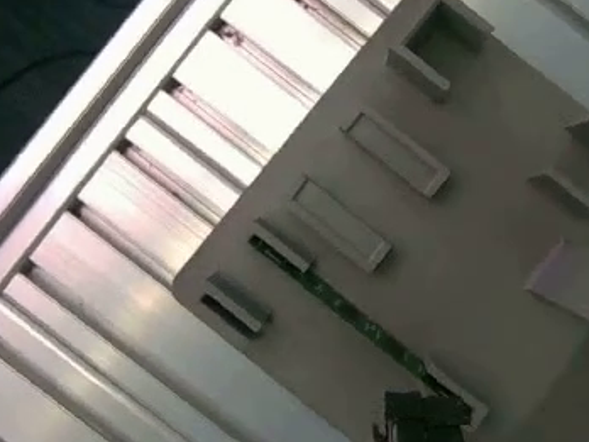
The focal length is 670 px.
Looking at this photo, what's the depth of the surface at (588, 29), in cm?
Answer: ~33.4cm
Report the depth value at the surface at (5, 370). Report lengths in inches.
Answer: ~14.5in
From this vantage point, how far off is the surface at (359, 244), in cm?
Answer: ~33.2cm
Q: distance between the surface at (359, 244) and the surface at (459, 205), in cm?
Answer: ~5.5cm
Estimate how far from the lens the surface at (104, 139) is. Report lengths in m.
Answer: ~0.359m
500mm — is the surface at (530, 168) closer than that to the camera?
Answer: Yes
